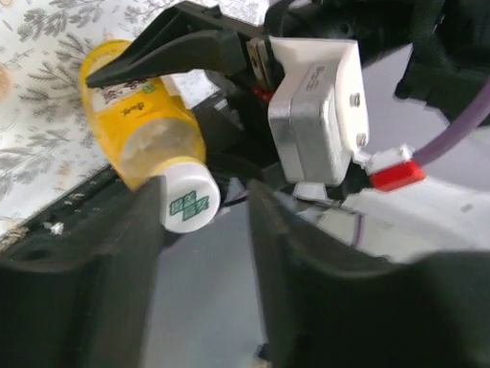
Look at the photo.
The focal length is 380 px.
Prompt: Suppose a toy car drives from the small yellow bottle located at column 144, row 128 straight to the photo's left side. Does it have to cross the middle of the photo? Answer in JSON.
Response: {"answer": "no"}

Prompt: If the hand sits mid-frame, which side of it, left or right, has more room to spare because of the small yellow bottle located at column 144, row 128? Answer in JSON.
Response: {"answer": "right"}

